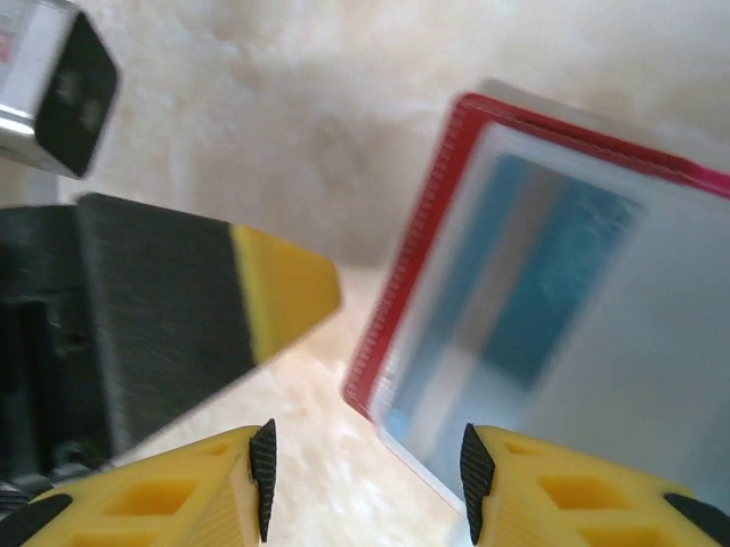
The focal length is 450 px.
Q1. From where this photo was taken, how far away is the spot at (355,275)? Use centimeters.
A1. I'd estimate 16.0 cm.

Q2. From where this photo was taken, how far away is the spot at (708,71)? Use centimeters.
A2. I'd estimate 8.9 cm.

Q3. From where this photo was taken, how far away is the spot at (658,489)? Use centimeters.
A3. I'd estimate 6.3 cm.

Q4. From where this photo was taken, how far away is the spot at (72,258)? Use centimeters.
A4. I'd estimate 10.2 cm.

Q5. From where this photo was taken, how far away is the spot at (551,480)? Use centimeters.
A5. I'd estimate 6.9 cm.

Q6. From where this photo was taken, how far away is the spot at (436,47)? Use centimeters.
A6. I'd estimate 13.2 cm.

